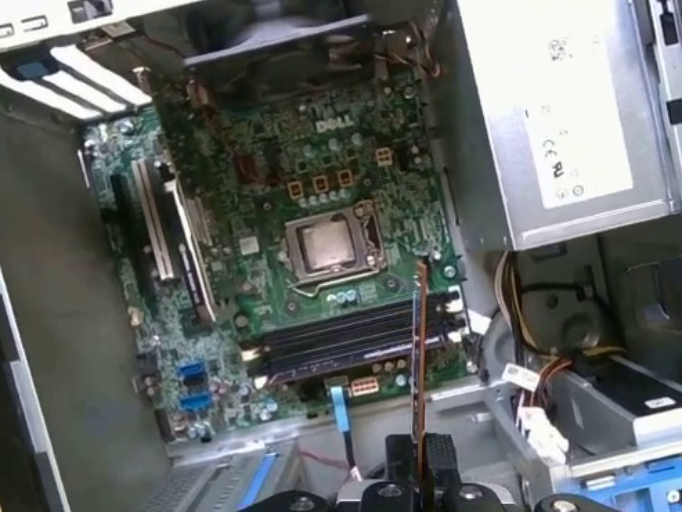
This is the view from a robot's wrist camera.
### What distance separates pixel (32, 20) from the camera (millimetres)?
Approximately 248 millimetres

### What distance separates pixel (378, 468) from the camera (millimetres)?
Approximately 411 millimetres

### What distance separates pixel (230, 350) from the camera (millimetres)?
Approximately 405 millimetres

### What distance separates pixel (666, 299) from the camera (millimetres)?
Approximately 249 millimetres

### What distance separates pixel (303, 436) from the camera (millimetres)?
Approximately 419 millimetres

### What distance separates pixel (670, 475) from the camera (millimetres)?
Approximately 240 millimetres

